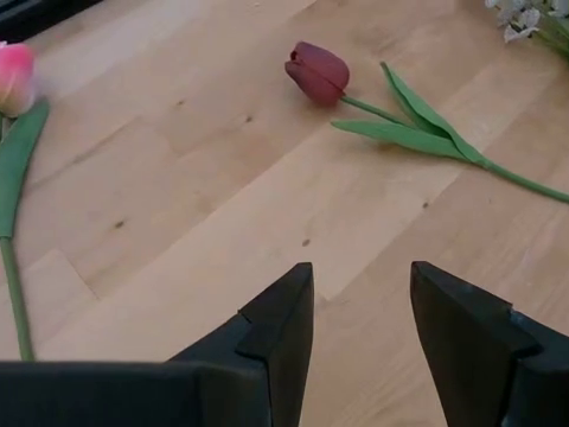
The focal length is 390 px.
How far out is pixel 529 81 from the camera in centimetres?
29.5

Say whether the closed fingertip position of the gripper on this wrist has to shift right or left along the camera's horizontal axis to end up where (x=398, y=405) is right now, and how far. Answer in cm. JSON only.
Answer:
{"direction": "right", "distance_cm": 4.4}

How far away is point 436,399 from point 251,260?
137 millimetres

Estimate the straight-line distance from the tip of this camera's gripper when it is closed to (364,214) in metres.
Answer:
0.153

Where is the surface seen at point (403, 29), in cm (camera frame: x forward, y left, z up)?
(31.9, -10.2, 15.7)

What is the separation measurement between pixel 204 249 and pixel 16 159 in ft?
0.467

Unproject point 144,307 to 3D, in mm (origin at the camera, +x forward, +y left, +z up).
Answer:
(238, 83, -57)

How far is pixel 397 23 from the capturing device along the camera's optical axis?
322mm

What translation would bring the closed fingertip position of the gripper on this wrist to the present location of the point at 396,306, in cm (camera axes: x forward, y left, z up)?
(12.4, -4.8, -3.8)

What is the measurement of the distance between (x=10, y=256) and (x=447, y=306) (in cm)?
26.8

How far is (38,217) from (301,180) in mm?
172

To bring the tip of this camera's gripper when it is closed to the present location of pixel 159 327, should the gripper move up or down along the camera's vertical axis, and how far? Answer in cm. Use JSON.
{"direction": "down", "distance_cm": 4.7}

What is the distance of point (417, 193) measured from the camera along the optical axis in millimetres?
261

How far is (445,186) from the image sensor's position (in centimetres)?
26.2

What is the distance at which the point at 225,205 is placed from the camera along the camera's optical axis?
0.262 m

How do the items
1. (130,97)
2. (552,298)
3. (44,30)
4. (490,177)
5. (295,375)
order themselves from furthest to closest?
(44,30) > (130,97) > (490,177) > (552,298) > (295,375)

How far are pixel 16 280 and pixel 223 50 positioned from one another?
8.46 inches

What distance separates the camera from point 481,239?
24.6cm

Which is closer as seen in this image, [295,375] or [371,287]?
[295,375]

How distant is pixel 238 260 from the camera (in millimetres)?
248

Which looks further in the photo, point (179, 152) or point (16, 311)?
point (179, 152)

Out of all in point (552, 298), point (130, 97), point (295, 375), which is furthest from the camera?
point (130, 97)

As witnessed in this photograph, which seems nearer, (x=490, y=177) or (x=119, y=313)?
(x=119, y=313)

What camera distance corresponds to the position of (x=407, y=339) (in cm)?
22.4

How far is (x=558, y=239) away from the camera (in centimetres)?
24.4

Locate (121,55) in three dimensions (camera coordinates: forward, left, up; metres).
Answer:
(0.313, 0.126, 0.123)

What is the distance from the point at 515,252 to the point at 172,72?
0.282 m
